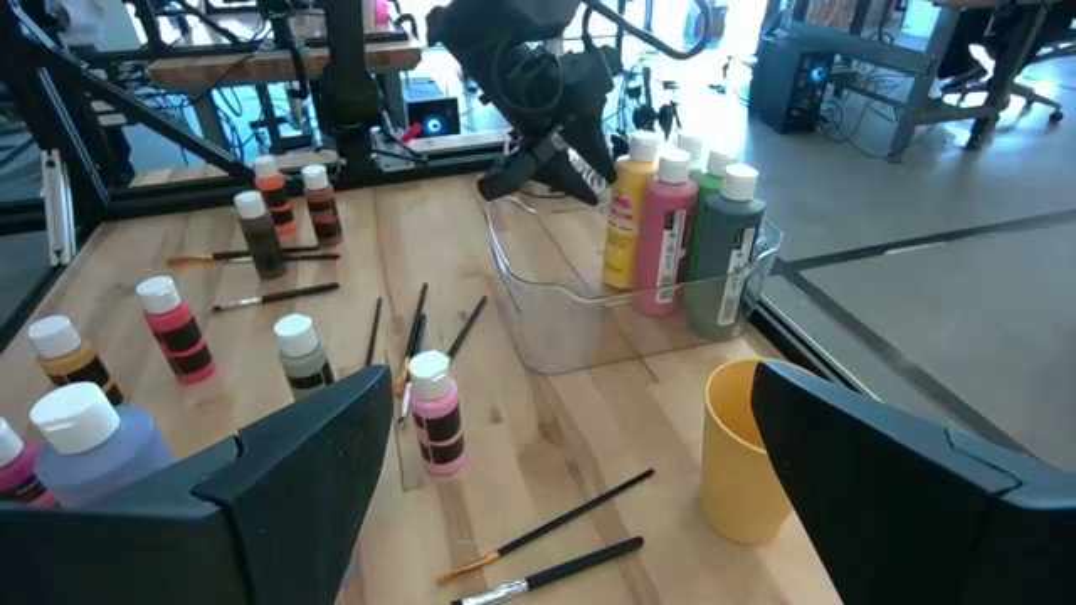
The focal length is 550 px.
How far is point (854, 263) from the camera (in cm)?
219.6
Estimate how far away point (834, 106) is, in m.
3.51
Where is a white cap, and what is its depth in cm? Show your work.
Pixel: (73, 414)
Edges: (57, 390), (93, 447)
Size in pixels = √((93 − 57)² + (447 − 390)²) = 67 px
Actual size ≈ 3.1 cm
Depth = focal length × actual size ÷ size in pixels = 550 × 3.1 ÷ 67 = 25.4 cm
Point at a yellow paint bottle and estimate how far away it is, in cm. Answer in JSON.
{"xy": [636, 167], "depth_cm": 52.1}
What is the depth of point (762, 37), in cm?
343.8
